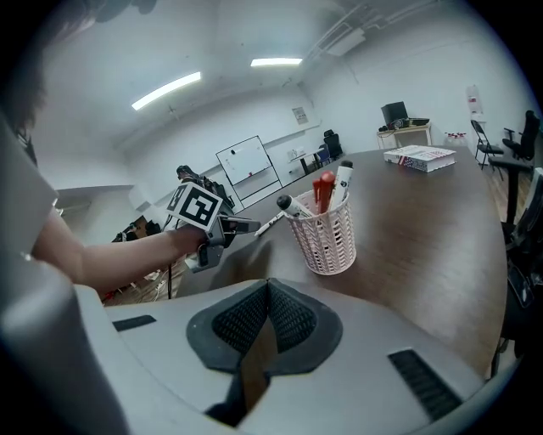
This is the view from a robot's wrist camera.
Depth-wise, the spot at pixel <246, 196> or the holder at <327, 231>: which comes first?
The holder at <327, 231>
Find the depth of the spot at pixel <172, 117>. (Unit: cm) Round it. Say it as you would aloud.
Two hundred thirty-one centimetres
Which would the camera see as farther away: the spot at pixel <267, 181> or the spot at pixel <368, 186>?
The spot at pixel <267, 181>
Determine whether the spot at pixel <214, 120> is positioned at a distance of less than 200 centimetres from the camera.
No
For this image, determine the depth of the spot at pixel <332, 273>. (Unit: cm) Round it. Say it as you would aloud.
Sixteen centimetres
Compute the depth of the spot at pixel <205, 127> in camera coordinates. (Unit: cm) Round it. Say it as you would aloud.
Two hundred seventy-five centimetres
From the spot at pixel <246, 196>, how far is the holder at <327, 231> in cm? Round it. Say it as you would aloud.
Three hundred forty centimetres
